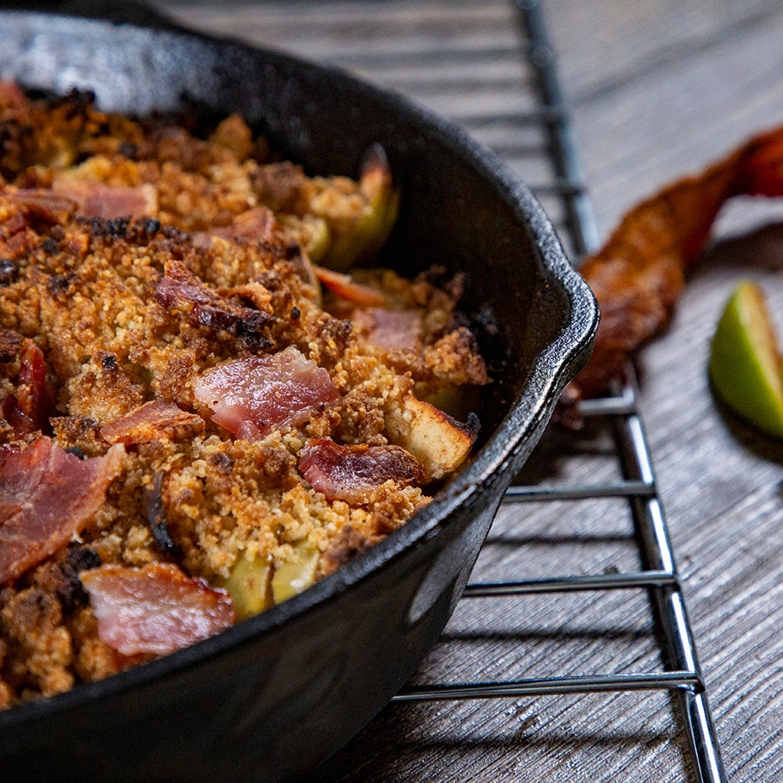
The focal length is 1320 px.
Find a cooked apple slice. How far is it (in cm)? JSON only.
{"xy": [363, 216], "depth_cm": 40.4}
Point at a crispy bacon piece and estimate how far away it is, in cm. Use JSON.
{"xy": [154, 608], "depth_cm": 29.7}
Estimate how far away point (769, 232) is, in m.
0.524
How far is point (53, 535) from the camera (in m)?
0.306
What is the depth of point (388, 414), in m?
0.345
